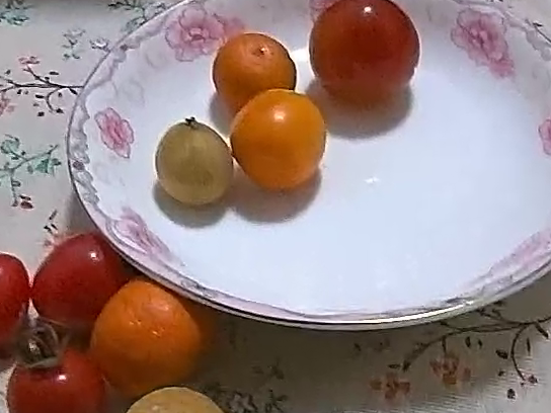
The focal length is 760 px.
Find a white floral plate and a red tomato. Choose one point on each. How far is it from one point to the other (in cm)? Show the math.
White floral plate: pixel (447, 199), depth ≈ 24.3 cm
Red tomato: pixel (363, 39), depth ≈ 25.8 cm
Offset in the image plane ≈ 6.4 cm
Depth offset = 25.8 - 24.3 = 1.5 cm
Distance = sqrt(offset in the image plane^2 + depth offset^2) = sqrt(6.4^2 + 1.5^2) = 6.6 cm
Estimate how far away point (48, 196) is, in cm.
28.5
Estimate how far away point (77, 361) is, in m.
0.20
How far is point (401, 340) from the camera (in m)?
0.21
